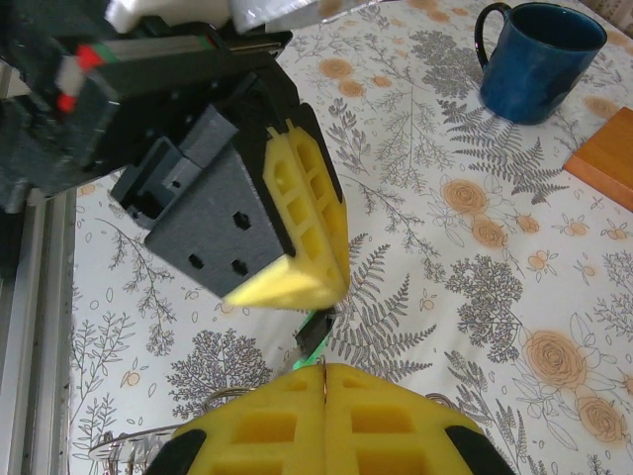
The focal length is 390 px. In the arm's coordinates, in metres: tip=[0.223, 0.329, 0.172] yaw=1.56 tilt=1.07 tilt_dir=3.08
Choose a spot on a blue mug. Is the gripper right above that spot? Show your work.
Blue mug: pixel (530, 78)
Where the gripper would land: (300, 462)
Error right in the image ≈ 0.211 m
Error up in the image ≈ 0.304 m
Image right, in the arm's axes = (cos(yaw), sin(yaw)) = (cos(1.56), sin(1.56)) = (0.011, 1.000)
Image up, in the arm's axes = (-sin(yaw), cos(yaw)) = (-1.000, 0.011)
Move = error right × image right + error up × image up = 0.211 × (0.011, 1.000) + 0.304 × (-1.000, 0.011) = (-0.302, 0.214) m
Goal = tip + move = (0.223, 0.329) + (-0.302, 0.214) = (-0.079, 0.543) m
Length of the move = √((-0.302)² + 0.214²) = 0.370 m
Lined up (within 0.02 m)? 0.370 ≥ 0.02, so no
